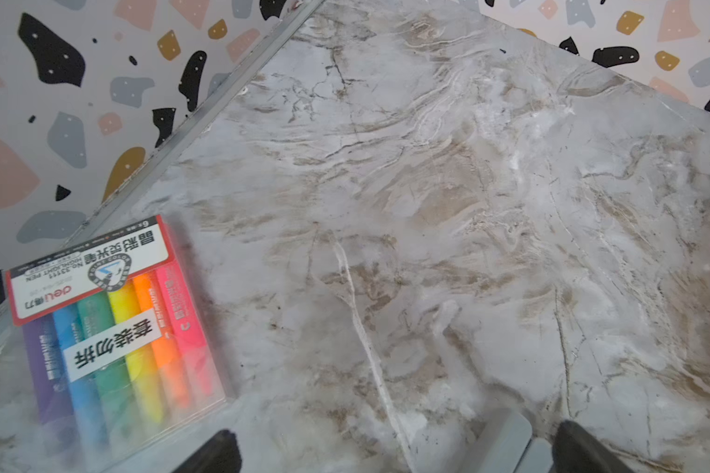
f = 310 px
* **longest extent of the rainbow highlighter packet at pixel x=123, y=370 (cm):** 13.2
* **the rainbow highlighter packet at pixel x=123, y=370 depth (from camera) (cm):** 18.7
